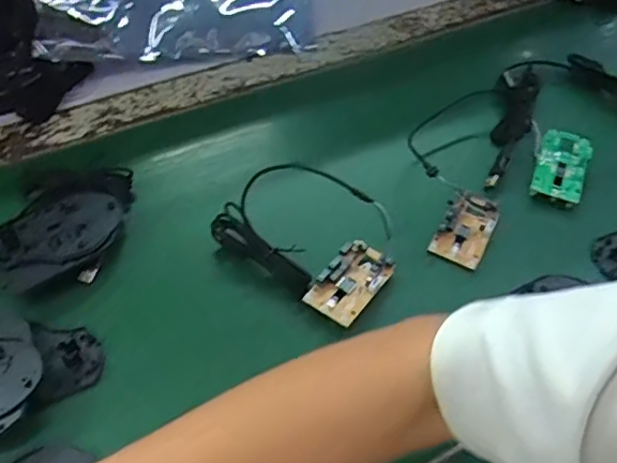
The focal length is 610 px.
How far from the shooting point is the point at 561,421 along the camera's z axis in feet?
0.873

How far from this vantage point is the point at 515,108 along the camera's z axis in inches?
24.86

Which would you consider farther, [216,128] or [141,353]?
[216,128]

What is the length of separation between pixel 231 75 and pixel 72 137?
182 mm

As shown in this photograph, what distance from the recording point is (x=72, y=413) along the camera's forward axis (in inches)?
17.75

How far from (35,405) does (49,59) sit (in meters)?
0.363

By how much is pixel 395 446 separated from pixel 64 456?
0.248 metres

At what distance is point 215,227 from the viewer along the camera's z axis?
52.9cm

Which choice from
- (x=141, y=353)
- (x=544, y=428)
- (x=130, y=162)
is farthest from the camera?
(x=130, y=162)

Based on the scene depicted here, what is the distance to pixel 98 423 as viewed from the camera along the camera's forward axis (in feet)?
1.467

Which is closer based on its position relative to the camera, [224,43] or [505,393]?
[505,393]

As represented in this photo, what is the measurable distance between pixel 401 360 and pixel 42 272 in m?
0.317

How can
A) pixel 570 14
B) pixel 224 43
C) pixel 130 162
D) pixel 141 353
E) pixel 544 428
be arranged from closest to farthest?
pixel 544 428, pixel 141 353, pixel 130 162, pixel 224 43, pixel 570 14

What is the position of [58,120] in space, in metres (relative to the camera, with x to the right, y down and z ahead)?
(-0.256, -0.114, 0.625)

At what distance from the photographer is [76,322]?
0.493 meters

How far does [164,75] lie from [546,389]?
54.3 centimetres

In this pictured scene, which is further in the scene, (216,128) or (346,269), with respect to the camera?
(216,128)

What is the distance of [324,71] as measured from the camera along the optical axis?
69.4 cm

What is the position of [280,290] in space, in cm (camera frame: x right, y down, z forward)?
(-2.4, 4.9, 50.6)

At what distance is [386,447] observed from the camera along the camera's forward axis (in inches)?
12.64

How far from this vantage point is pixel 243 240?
0.523 m

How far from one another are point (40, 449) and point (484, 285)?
372 mm

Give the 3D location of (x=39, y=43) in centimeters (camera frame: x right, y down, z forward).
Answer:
(-27.7, -19.3, 62.7)
